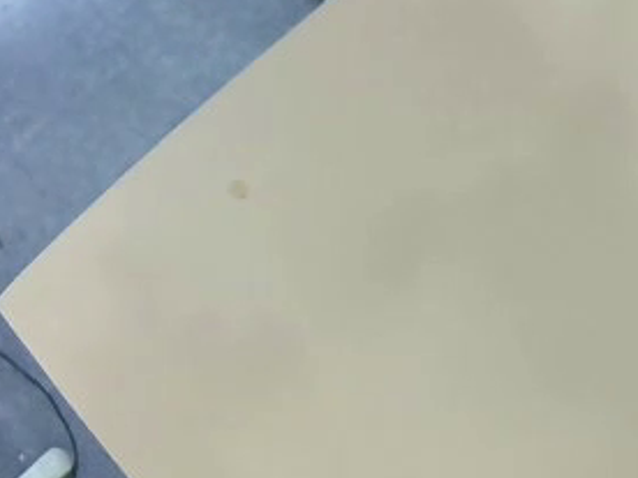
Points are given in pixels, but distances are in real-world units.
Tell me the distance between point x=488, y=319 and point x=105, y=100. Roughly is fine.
5 ft
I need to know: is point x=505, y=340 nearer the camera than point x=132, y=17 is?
yep
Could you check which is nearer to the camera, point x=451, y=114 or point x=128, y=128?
point x=451, y=114
